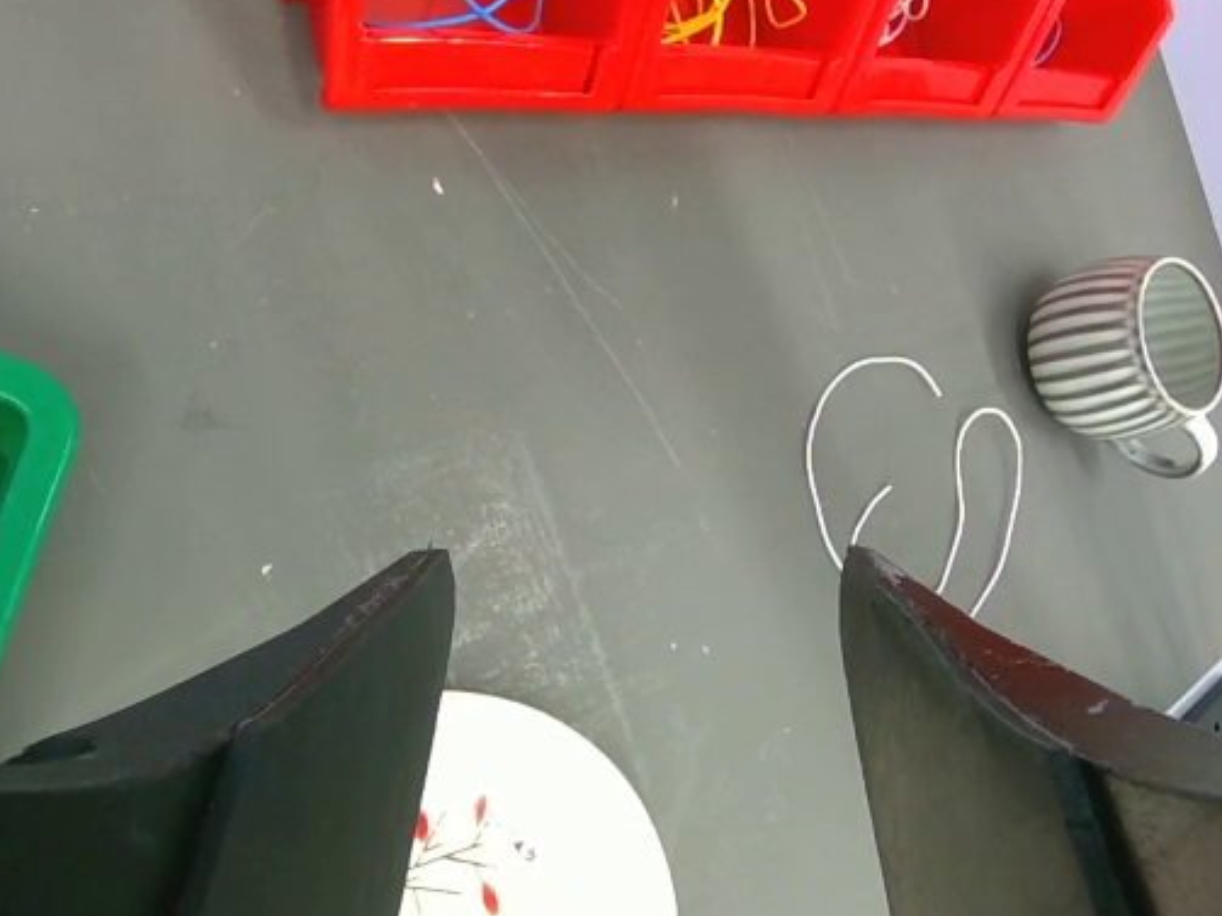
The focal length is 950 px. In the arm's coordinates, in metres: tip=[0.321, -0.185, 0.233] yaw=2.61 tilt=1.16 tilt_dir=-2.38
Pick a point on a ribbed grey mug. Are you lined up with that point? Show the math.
Ribbed grey mug: at (1126, 338)
Going straight down, the gripper lands at: (325, 615)
Offset right in the image ≈ 0.379 m
Offset up in the image ≈ 0.145 m
Image right, in the arm's axes = (cos(yaw), sin(yaw)) = (cos(2.61), sin(2.61)) = (-0.862, 0.507)
Image up, in the arm's axes = (-sin(yaw), cos(yaw)) = (-0.507, -0.862)
Move = offset right · image right + offset up · image up = 0.379 · (-0.862, 0.507) + 0.145 · (-0.507, -0.862) = (-0.400, 0.067) m
Goal = tip + move = (0.321, -0.185) + (-0.400, 0.067) = (-0.079, -0.118) m
Distance to move = √((-0.400)² + 0.067²) = 0.406 m
Lined up (within 0.02 m)? 0.406 ≥ 0.02, so no
